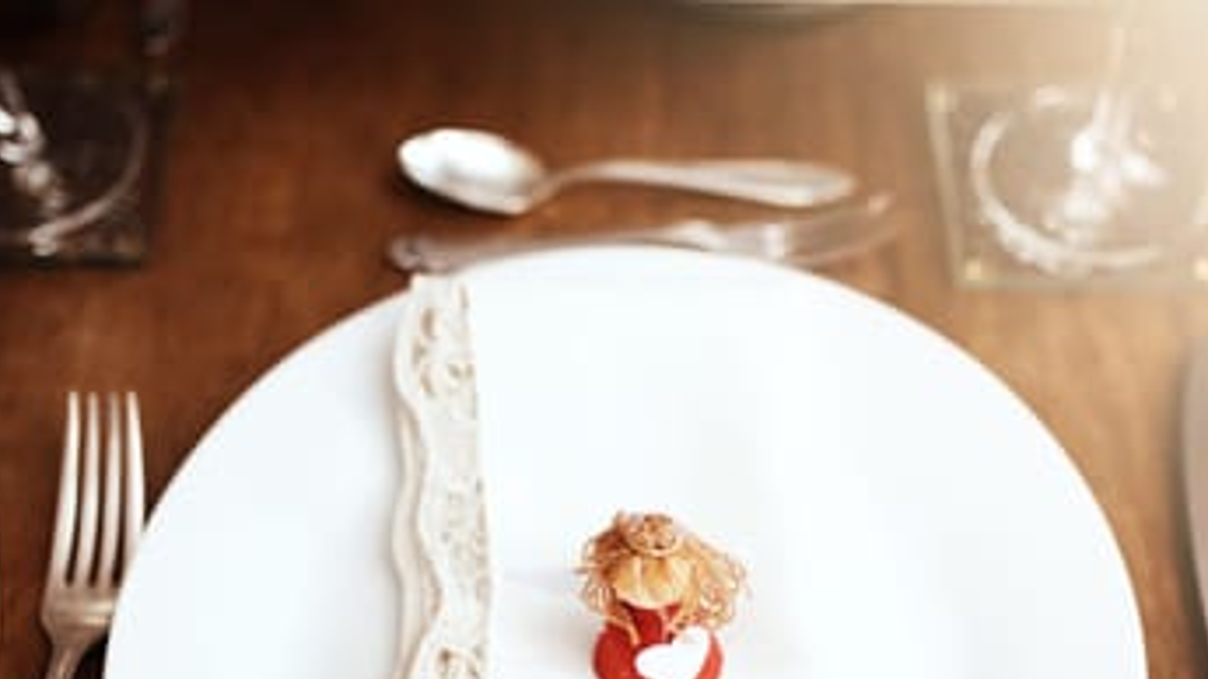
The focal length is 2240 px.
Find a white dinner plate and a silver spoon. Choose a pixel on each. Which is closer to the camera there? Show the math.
White dinner plate: pixel (323, 656), depth ≈ 60.0 cm
Silver spoon: pixel (533, 183), depth ≈ 71.6 cm
Comparison: 60.0 < 71.6
Closer to the camera: white dinner plate
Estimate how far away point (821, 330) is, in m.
0.658
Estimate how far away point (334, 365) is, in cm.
64.7
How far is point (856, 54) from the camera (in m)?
0.757
